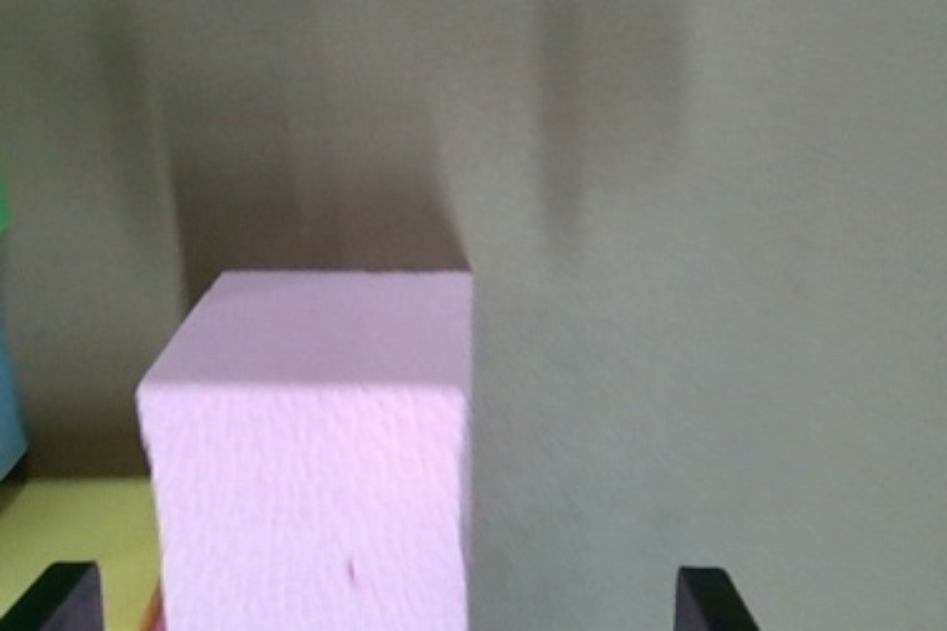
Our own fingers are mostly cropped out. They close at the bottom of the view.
finger-to-pink block at (312,433) gap = 34 millimetres
